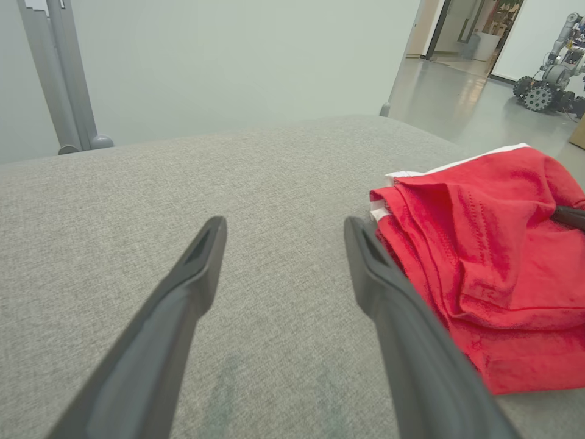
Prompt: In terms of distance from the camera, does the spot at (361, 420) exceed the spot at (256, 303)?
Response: No

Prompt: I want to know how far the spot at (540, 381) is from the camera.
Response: 16.1cm

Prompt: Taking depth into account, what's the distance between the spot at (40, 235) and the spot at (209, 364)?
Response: 14.9cm

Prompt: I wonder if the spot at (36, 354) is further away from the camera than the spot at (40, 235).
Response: No

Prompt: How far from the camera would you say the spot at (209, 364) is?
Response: 14.5cm

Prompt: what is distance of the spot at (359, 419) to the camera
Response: 14.2cm

